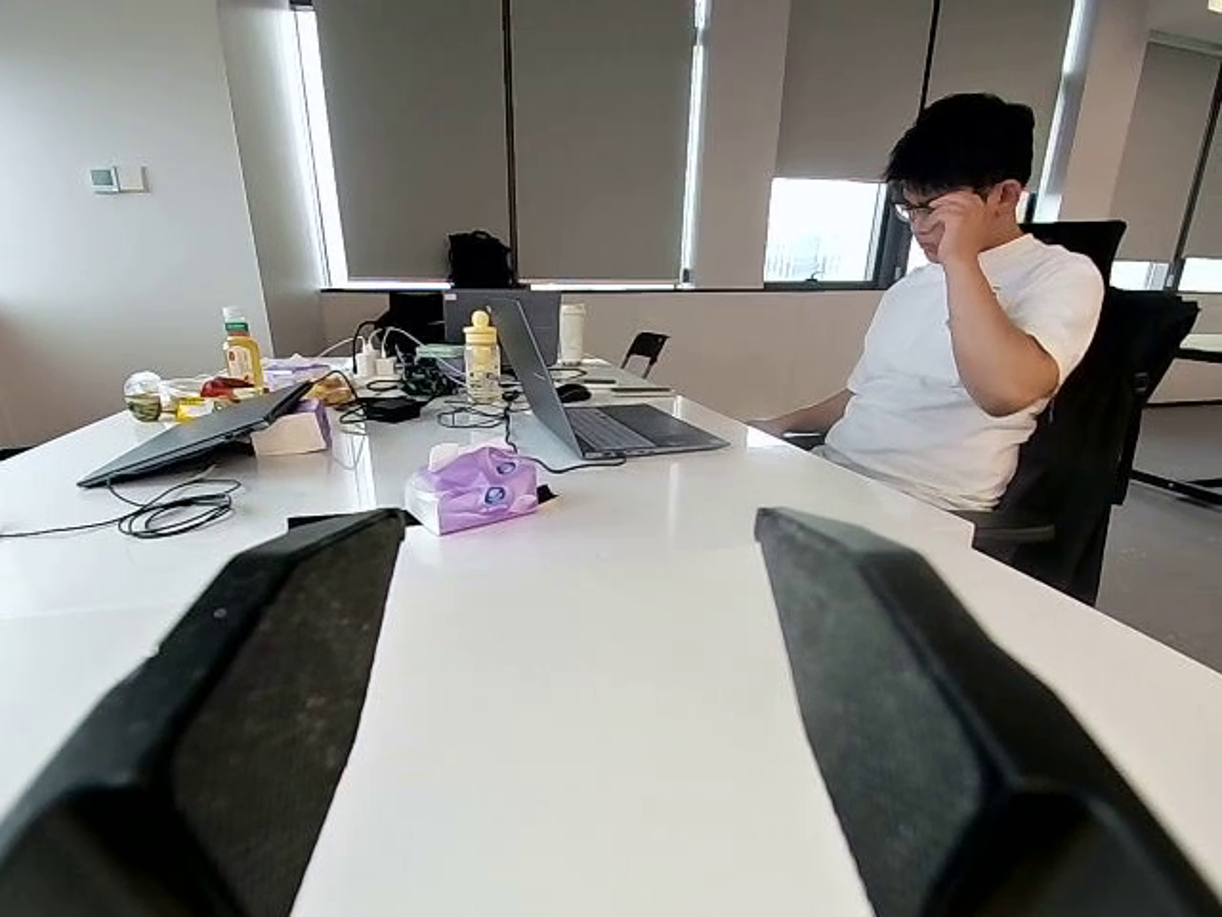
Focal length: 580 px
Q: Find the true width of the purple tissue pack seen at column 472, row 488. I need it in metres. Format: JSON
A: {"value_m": 0.08}
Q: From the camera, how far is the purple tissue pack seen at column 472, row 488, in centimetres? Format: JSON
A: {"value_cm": 60}
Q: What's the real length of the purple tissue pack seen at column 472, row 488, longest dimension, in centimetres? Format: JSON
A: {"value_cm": 15}
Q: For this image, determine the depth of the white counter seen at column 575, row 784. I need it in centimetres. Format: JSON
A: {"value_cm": 30}
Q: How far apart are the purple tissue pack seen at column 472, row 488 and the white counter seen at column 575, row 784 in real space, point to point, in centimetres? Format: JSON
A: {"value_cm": 36}
